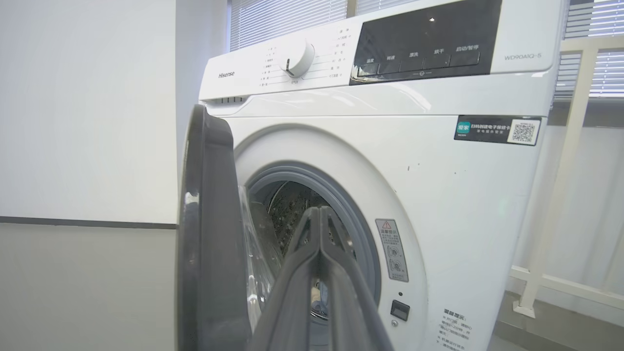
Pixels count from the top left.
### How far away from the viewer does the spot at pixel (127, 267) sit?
About 116.6 cm.

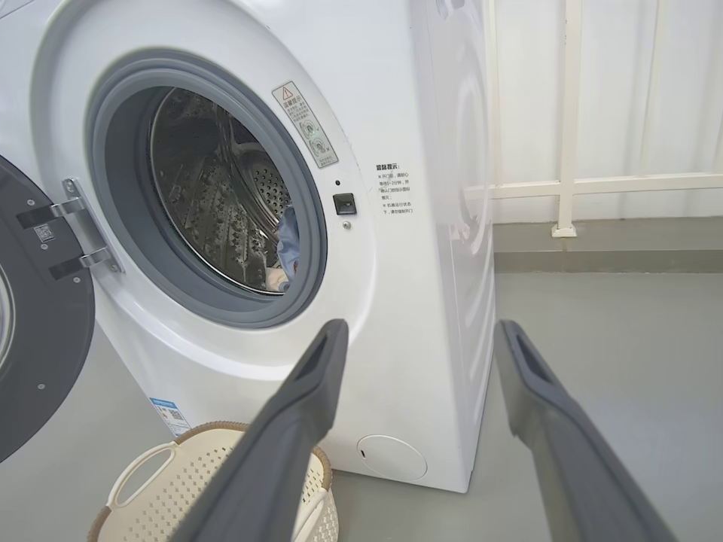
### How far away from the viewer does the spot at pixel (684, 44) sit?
About 78.6 cm.

